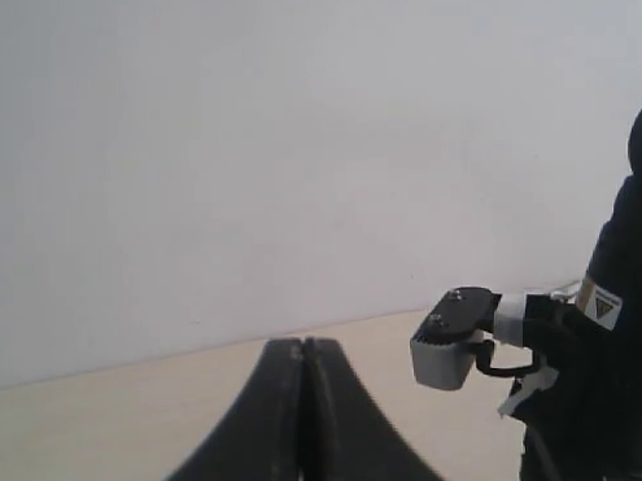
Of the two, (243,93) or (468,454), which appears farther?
(243,93)

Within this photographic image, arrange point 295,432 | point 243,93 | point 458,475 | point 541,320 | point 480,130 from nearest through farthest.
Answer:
point 295,432
point 541,320
point 458,475
point 243,93
point 480,130

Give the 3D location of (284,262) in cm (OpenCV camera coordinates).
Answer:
(-4.0, 2.4, 69.3)

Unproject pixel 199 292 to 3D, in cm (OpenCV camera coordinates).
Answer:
(-13.2, 5.6, 68.8)

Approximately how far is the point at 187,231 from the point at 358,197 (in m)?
0.183

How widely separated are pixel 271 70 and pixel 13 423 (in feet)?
1.408

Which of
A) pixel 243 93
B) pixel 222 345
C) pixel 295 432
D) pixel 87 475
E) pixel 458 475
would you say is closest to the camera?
pixel 295 432

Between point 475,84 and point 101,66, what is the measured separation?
1.195 feet

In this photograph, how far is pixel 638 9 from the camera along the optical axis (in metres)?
0.648

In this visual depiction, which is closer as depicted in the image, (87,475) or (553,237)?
(87,475)

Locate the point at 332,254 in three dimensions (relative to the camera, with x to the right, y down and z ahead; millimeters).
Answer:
(13, 16, 700)

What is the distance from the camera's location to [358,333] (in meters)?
0.717

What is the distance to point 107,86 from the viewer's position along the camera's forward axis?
58.1 centimetres

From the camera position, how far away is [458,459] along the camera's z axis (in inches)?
20.61

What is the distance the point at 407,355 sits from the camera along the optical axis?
668 mm

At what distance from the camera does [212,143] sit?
2.040ft

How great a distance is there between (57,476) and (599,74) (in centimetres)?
64.7

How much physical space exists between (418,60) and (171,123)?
24.9 centimetres

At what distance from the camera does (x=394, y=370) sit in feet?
2.122

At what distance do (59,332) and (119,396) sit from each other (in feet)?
0.316

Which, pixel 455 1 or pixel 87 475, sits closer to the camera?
pixel 87 475

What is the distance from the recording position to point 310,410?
0.310 ft

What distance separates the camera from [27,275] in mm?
644
